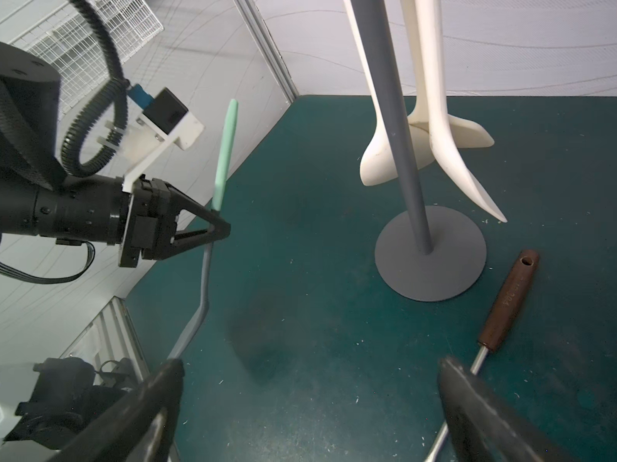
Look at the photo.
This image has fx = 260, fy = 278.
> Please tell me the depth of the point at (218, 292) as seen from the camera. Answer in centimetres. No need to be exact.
Looks like 50 centimetres.
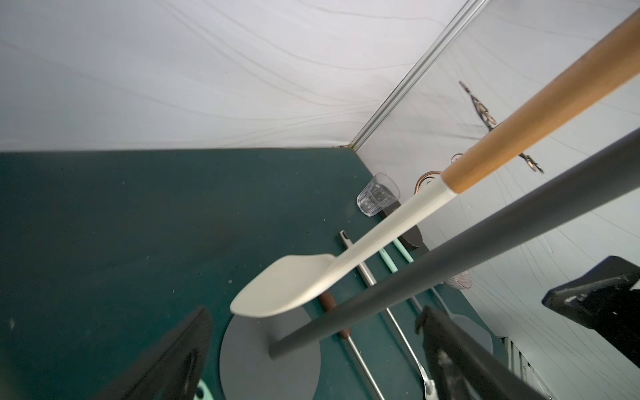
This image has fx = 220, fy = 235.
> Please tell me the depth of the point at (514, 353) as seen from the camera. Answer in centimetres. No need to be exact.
Looks like 61 centimetres.
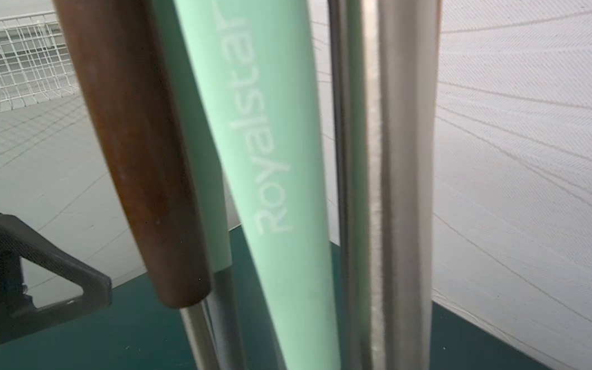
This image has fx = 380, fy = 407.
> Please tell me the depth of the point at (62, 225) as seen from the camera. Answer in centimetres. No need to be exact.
Looks like 61 centimetres.
